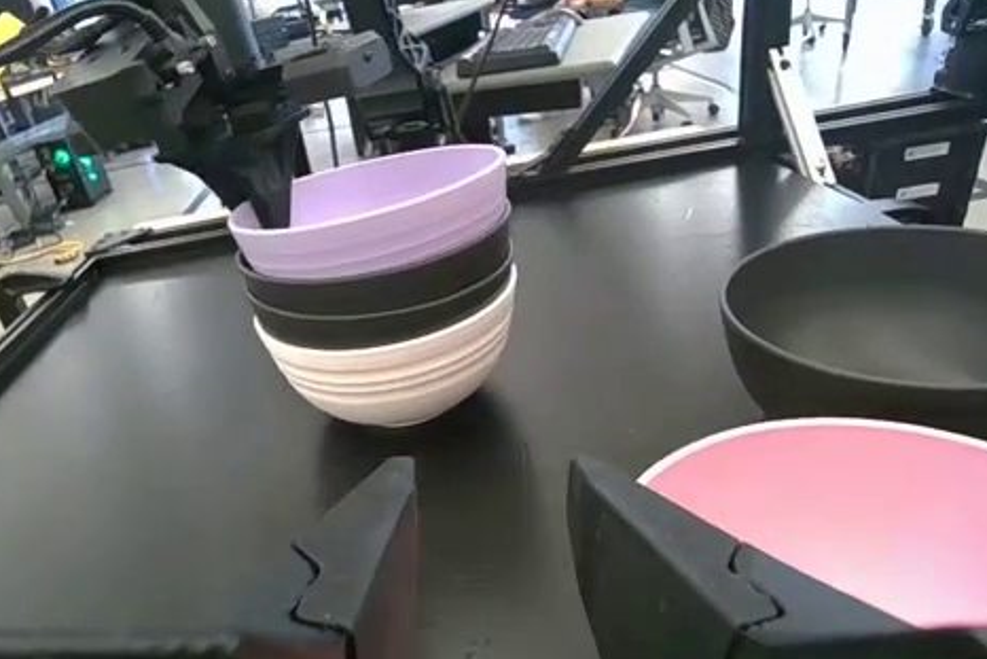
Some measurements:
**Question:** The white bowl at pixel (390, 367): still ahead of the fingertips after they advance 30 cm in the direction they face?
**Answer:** nope

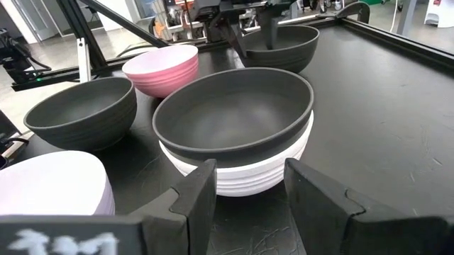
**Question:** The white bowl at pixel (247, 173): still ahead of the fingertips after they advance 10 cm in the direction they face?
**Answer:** nope

